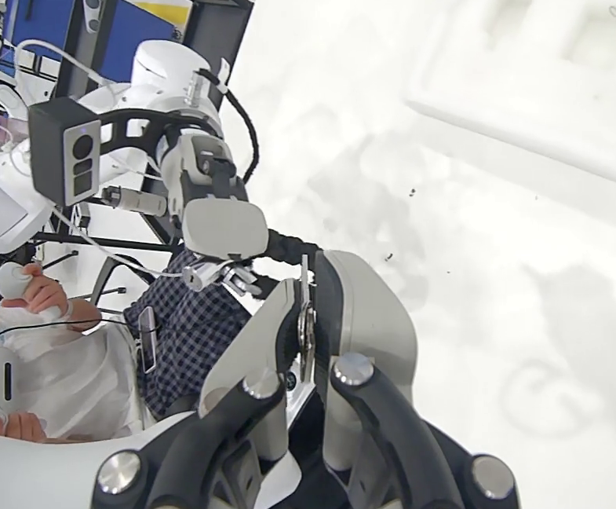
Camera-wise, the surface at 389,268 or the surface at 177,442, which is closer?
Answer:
the surface at 177,442
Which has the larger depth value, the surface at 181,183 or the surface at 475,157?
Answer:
the surface at 475,157
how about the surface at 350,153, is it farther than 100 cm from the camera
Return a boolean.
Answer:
false
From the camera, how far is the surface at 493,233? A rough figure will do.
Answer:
38 cm
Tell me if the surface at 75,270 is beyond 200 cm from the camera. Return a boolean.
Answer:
true
